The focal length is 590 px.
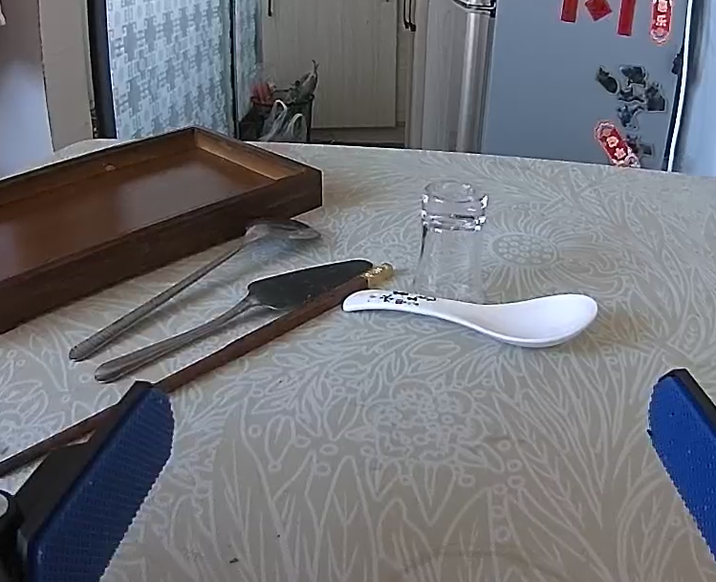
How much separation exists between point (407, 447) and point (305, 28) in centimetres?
213.8

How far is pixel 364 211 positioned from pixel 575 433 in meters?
0.24

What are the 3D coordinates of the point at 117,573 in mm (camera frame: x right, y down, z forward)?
(-84, 99, 174)

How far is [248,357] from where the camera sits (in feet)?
0.92

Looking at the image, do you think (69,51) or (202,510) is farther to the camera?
(69,51)

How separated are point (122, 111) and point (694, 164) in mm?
1119

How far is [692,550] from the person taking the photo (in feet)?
0.57

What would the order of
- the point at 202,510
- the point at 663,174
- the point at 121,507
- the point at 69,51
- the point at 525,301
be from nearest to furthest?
the point at 121,507
the point at 202,510
the point at 525,301
the point at 663,174
the point at 69,51

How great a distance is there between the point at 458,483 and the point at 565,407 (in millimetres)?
66

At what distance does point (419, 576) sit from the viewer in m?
0.18

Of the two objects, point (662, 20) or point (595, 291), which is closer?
point (595, 291)

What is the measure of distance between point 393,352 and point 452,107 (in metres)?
0.93

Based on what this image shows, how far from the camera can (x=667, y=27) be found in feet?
2.72

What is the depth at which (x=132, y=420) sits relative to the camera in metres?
0.10

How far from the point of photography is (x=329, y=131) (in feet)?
7.51

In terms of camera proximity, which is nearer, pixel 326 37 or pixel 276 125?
pixel 276 125

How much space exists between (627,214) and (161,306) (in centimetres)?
34.5

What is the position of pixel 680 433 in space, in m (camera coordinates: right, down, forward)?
(0.057, 0.028, 0.093)

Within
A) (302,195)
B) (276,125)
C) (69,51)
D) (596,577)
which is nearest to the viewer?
(596,577)

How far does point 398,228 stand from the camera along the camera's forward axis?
15.91 inches

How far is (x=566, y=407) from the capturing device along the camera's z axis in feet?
0.81

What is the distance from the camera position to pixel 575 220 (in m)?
0.41

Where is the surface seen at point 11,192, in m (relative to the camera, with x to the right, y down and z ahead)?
(-0.280, -0.069, 0.408)
